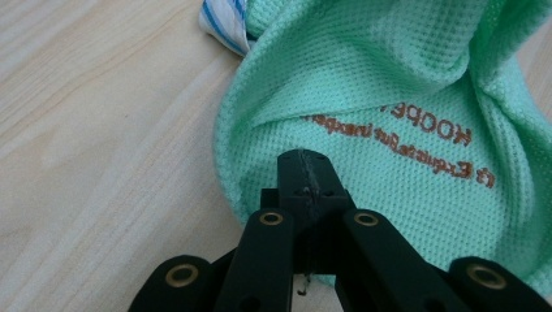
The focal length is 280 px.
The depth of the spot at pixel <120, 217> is 0.105m.
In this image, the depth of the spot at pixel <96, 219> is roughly 0.104m.
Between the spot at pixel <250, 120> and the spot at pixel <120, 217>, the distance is 0.061m.
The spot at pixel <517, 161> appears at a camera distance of 0.119m.
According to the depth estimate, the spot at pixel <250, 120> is 0.098m from the camera.
